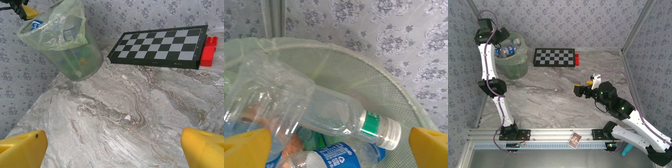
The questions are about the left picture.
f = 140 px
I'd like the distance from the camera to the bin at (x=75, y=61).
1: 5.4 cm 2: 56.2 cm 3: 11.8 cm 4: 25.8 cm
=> 2: 56.2 cm
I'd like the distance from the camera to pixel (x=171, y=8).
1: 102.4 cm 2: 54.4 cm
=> 2: 54.4 cm
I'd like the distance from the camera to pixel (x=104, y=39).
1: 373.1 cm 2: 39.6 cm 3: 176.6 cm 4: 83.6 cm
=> 4: 83.6 cm
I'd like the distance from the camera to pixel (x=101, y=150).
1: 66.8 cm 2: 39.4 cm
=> 2: 39.4 cm
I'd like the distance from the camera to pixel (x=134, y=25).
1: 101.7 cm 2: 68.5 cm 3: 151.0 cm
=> 2: 68.5 cm
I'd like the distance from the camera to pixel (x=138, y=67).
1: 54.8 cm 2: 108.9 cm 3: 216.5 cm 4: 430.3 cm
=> 1: 54.8 cm
